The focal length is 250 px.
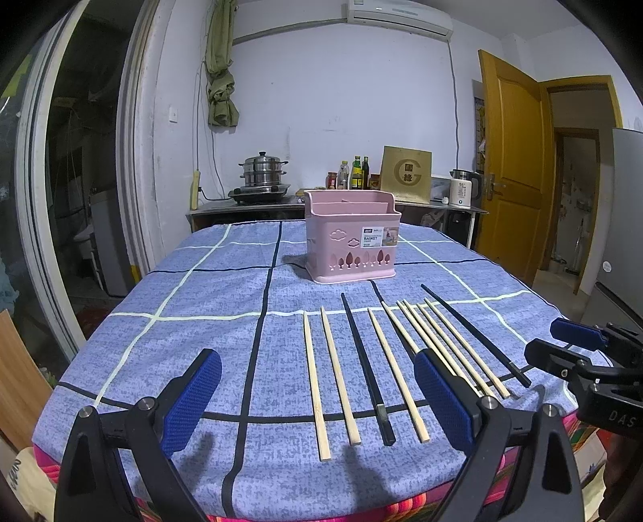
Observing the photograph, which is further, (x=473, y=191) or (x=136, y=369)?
(x=473, y=191)

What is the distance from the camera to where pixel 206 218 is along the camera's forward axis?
55.86 inches

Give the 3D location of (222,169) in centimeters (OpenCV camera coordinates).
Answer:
(-72.0, -83.6, 161.3)

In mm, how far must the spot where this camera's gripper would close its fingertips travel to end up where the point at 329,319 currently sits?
170

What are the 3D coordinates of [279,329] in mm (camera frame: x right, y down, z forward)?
(-46, 57, 281)

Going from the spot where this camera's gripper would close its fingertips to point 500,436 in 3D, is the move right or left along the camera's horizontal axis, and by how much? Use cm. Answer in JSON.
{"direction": "right", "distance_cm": 5.1}

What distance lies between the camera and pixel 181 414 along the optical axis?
0.212ft

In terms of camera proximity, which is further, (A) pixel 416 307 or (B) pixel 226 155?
(B) pixel 226 155

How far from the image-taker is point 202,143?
1.294 m

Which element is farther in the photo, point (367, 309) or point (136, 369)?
point (367, 309)

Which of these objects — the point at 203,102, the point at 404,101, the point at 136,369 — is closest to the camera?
the point at 136,369

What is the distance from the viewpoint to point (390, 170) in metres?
1.227

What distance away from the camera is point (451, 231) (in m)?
1.650

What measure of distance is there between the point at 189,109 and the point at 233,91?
0.491 meters

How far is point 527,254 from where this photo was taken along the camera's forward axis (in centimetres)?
147.0

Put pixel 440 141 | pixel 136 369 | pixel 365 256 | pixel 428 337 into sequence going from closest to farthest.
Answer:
pixel 136 369
pixel 428 337
pixel 365 256
pixel 440 141

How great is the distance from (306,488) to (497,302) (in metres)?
0.381

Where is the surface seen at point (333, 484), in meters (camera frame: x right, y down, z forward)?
(0.009, 0.128, 0.116)

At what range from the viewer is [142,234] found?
3.272ft

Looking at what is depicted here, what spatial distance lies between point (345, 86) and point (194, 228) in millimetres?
1425

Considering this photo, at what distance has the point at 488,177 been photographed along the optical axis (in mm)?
1231

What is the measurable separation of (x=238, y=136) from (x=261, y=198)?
0.686m

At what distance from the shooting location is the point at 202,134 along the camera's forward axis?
1.271m

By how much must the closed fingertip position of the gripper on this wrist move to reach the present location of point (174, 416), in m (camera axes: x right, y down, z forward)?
(-0.046, 0.009, -0.070)

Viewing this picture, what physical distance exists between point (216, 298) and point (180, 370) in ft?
0.473

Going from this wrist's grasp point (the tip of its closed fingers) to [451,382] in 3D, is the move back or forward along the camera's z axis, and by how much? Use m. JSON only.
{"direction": "back", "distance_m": 0.054}

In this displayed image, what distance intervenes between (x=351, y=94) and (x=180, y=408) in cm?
192.2
